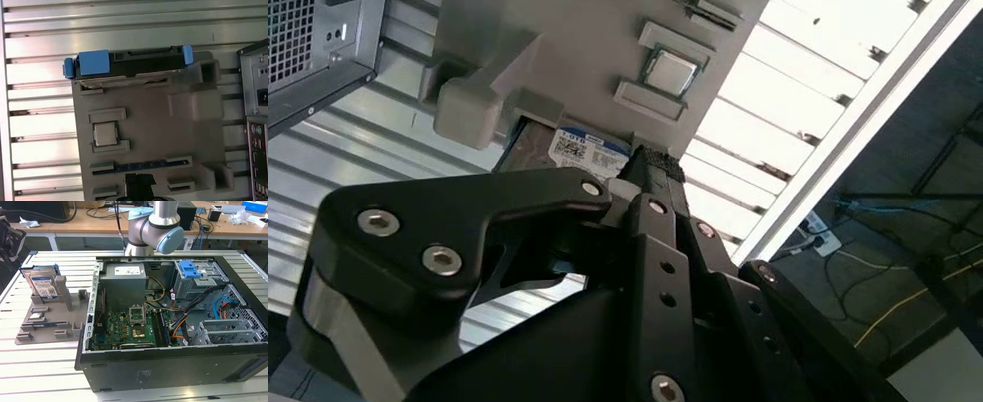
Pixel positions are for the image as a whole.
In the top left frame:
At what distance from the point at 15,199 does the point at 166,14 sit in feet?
1.19

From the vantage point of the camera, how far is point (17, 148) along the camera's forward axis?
1.198ft

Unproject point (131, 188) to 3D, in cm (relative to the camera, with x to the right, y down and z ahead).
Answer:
(-0.1, 4.8, 13.8)

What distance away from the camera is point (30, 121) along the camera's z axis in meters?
0.37

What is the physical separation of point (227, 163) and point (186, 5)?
9.96 inches

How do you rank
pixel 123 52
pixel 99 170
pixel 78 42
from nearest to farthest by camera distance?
pixel 123 52, pixel 99 170, pixel 78 42

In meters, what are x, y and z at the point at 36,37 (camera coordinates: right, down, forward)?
(-0.149, -0.096, 0.368)

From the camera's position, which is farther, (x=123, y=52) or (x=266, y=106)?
(x=266, y=106)

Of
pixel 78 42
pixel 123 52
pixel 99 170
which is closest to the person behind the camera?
pixel 123 52

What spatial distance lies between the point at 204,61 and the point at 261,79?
0.09 meters

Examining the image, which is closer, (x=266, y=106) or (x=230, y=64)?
(x=266, y=106)

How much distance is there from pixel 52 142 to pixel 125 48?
0.18 m

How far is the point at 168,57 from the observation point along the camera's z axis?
0.732ft

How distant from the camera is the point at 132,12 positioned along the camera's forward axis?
379 mm

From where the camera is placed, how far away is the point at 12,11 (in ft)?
1.21

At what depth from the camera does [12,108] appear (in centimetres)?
36.5

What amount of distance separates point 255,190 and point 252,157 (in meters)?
0.05

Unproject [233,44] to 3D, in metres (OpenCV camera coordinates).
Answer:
(0.155, -0.089, 0.389)

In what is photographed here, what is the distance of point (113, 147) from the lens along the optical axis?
35.8cm

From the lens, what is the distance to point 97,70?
0.21 meters

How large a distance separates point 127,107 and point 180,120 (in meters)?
0.08

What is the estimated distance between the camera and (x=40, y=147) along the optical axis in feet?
1.21
